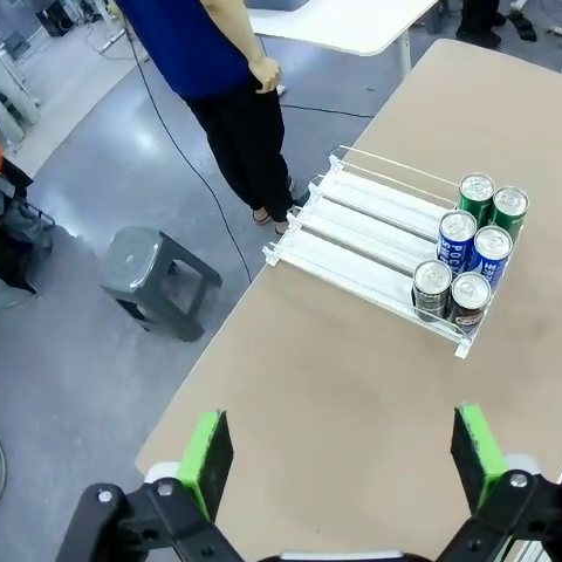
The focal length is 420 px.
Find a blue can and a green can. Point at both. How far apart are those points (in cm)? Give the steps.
Blue can: pixel (459, 223), depth ≈ 55.8 cm
Green can: pixel (477, 186), depth ≈ 57.9 cm
Offset in the image plane ≈ 6.7 cm
Depth offset = 57.9 − 55.8 = 2.1 cm
Distance = √(offset in the image plane² + depth offset²) = √(6.7² + 2.1²) = 7.0 cm
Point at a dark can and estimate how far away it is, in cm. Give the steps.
Position in the image: (472, 289)
Opposite edges: (451, 301), (488, 303)
Span in the image = √((488 − 451)² + (303 − 301)²) = 37 px
Physical span ≈ 4.8 cm
Distance = focal length × physical span ÷ span in the image = 420 × 4.8 ÷ 37 = 54.5 cm
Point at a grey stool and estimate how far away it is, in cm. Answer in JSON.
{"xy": [142, 254], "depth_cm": 140.1}
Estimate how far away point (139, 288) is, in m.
1.353
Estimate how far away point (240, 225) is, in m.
1.913
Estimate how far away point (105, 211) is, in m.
2.108
